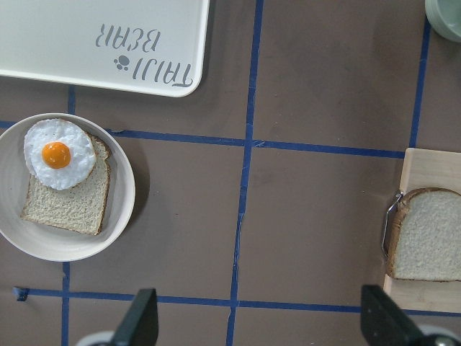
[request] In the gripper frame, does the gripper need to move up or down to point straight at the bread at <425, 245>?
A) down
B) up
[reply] A
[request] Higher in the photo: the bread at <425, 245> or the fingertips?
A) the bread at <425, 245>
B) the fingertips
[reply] A
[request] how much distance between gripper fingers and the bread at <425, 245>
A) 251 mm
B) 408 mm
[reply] B
